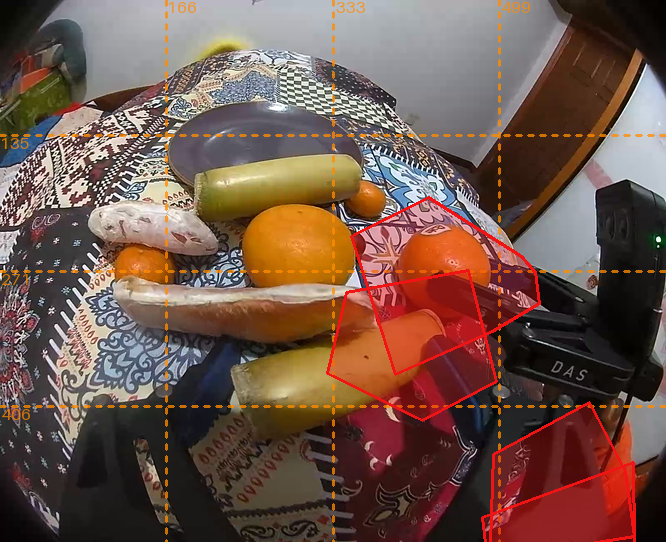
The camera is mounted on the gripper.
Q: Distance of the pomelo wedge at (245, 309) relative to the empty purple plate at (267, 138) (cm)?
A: 22.7
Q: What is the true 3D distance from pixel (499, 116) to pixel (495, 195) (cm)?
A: 71.5
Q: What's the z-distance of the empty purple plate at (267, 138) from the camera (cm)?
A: 24.7
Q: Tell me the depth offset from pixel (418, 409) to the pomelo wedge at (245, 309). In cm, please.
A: -2.7
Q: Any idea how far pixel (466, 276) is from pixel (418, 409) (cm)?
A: 8.2
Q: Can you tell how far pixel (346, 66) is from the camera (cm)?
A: 112.1
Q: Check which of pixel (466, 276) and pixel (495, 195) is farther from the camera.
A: pixel (495, 195)
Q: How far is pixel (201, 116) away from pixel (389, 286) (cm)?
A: 26.7
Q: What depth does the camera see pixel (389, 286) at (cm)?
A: 17.2
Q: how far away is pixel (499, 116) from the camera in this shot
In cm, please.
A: 154.3
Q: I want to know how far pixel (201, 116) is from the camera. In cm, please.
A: 22.2
